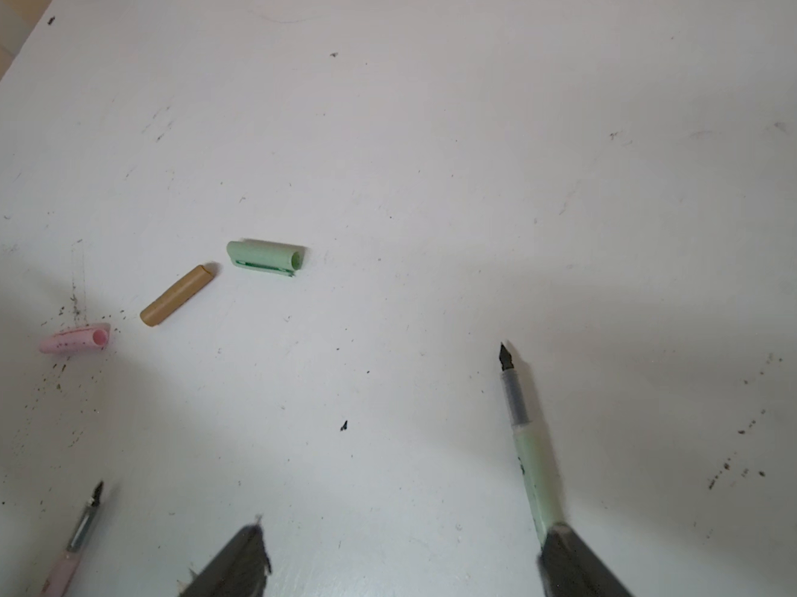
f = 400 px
If the pink cap at pixel 89,337 and the green cap at pixel 254,254 were packed into a tray keeping their left-to-right order from the photo, which end would the green cap at pixel 254,254 go in, right or left?
[a] right [b] left
Answer: [a]
Tap the pink cap at pixel 89,337 on its right side, camera view. Does the pink cap at pixel 89,337 end up farther or closer, relative to the green cap at pixel 254,254?
[a] closer [b] farther
Answer: [b]
